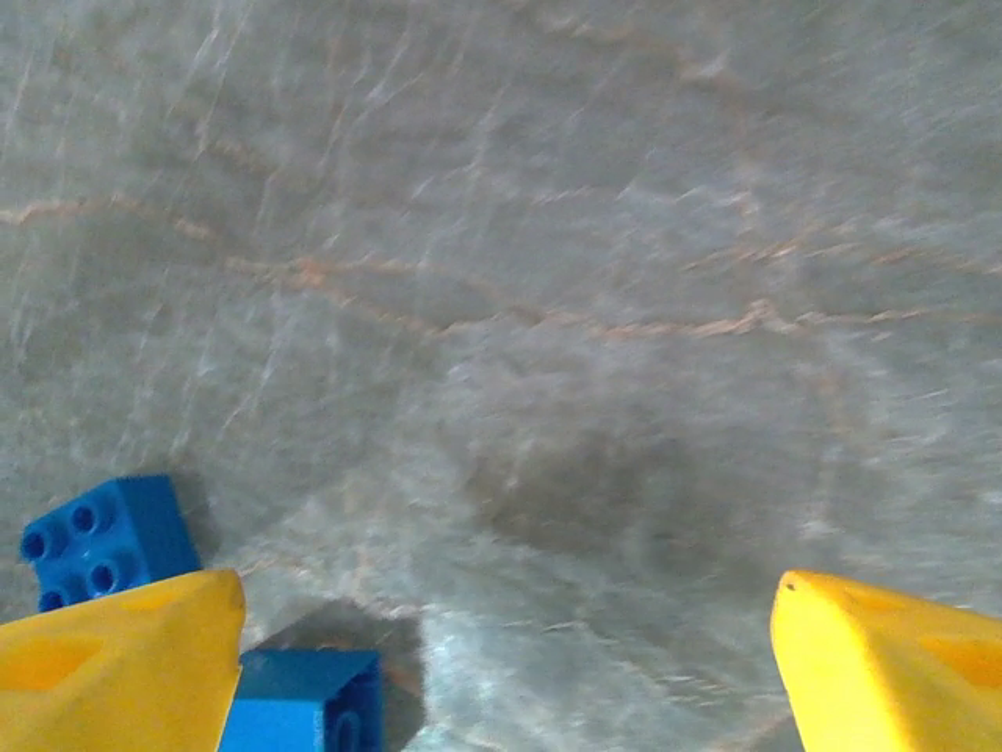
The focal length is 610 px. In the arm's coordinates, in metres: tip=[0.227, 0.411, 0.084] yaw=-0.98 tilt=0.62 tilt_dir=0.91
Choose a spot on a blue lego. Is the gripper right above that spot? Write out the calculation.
Blue lego: at (116, 539)
Spot straight below the gripper: (564, 542)
Error right in the image ~ -0.114 m
Error up in the image ~ 0.001 m
Image right, in the arm's axes = (cos(yaw), sin(yaw)) = (cos(-0.98), sin(-0.98)) = (0.557, -0.830)
Image up, in the arm's axes = (-sin(yaw), cos(yaw)) = (0.830, 0.557)
Move = error right * image right + error up * image up = -0.114 * (0.557, -0.830) + 0.001 * (0.830, 0.557) = (-0.063, 0.095) m
New position = tip + move = (0.227, 0.411) + (-0.063, 0.095) = (0.164, 0.506) m
Distance to move = sqrt((-0.063)**2 + 0.095**2) = 0.114 m
Lined up (within 0.02 m)? 0.114 >= 0.02, so no
